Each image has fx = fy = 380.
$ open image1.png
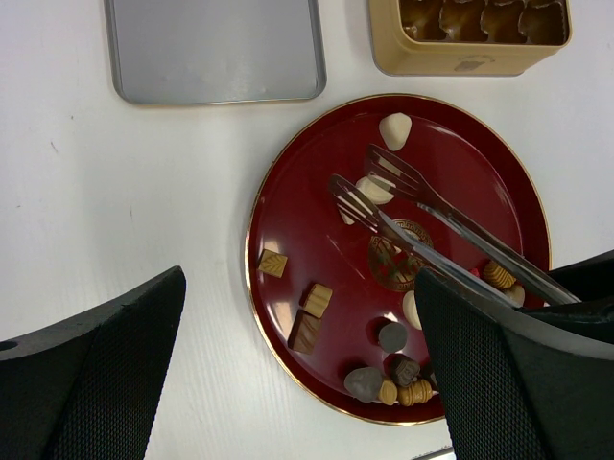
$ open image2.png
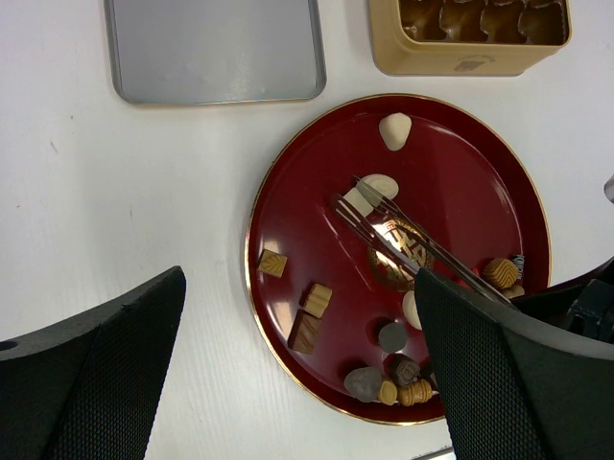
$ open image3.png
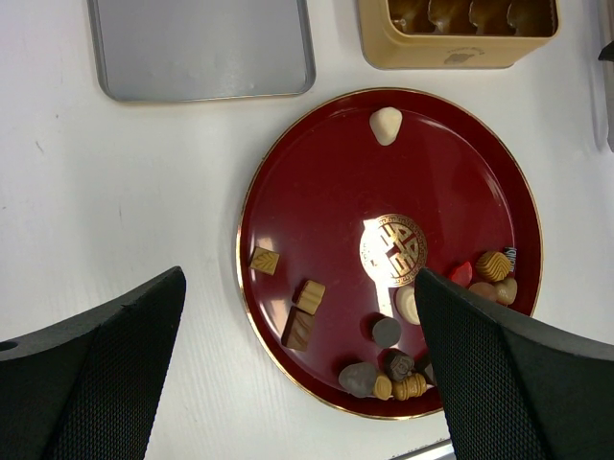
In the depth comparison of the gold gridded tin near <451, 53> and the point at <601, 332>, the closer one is the gold gridded tin near <451, 53>.
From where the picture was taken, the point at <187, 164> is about 12.9 inches away.
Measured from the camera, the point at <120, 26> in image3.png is 12.5 inches away.
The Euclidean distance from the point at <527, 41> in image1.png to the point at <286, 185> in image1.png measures 11.4 inches.
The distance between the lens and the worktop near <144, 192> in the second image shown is 12.6 inches.
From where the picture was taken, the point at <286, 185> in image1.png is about 13.5 inches away.
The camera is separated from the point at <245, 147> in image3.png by 13.3 inches.
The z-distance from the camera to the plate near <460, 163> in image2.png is 15.0 inches.
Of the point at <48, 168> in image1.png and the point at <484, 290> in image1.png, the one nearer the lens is the point at <484, 290> in image1.png.
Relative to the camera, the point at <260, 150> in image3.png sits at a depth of 13.4 inches.
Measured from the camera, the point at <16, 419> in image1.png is 2.5 inches away.
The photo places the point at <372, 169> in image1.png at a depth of 13.2 inches.
